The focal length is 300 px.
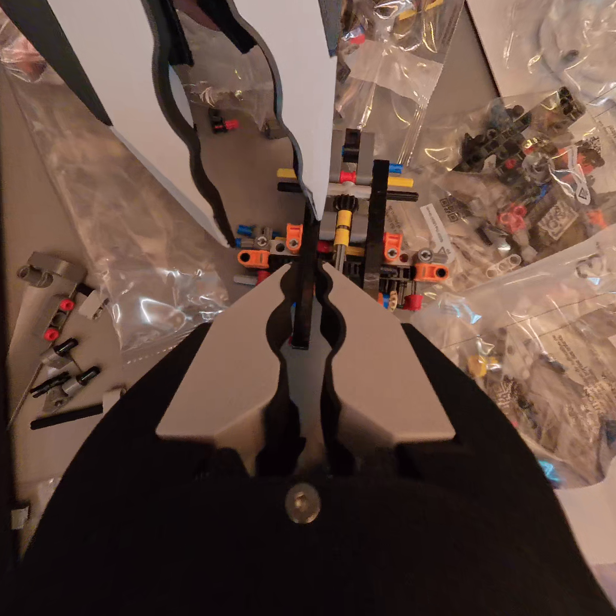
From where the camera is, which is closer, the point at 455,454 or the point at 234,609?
the point at 234,609

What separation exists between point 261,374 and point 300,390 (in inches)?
3.72

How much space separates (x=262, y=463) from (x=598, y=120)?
11.94 inches

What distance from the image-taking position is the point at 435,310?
18.1cm

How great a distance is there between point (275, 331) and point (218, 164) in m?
0.135

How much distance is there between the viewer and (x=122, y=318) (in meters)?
0.161

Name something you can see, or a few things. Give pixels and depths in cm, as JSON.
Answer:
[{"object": "assembly", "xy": [344, 230], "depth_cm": 14.9}]

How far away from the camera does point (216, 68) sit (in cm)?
18.7

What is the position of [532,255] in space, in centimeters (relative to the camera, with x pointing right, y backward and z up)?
(13.8, -18.5, 3.3)

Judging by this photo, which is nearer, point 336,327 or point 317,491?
point 317,491

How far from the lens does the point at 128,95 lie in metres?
0.096

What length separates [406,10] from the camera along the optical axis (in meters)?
0.198

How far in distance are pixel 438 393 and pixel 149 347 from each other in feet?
0.475

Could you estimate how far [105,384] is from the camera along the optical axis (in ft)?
0.513

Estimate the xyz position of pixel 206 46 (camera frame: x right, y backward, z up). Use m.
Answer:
(-0.066, -0.187, 0.170)

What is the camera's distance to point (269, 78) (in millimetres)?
190

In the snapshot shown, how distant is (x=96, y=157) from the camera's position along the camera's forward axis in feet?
0.512

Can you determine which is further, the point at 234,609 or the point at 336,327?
the point at 336,327
